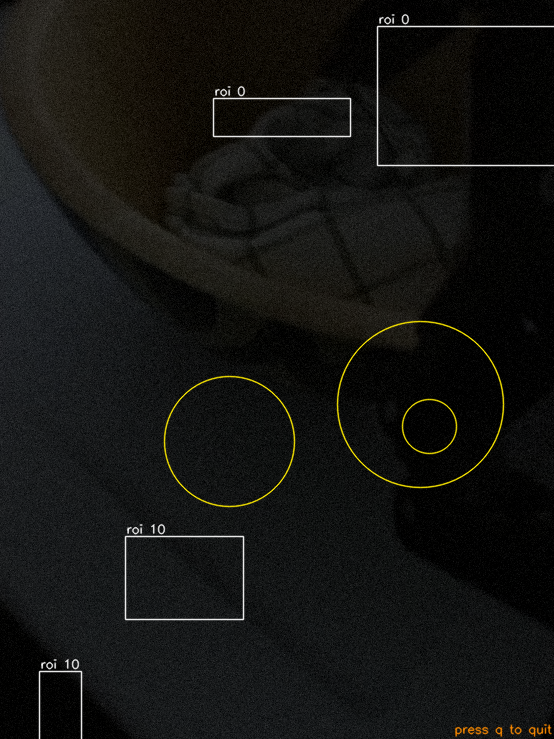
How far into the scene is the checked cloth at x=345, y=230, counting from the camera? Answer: 23.5 centimetres
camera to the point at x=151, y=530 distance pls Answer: 28.0 centimetres
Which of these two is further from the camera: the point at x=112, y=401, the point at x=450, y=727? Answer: The point at x=112, y=401
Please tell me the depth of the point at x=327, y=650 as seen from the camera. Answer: 26.8 centimetres
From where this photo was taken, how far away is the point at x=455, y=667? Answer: 27.2 centimetres
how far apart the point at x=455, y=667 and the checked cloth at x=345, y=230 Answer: 20.7 centimetres
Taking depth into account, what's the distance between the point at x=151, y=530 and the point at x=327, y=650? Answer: 9.8 centimetres
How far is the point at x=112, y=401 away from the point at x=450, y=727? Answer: 22.2 centimetres
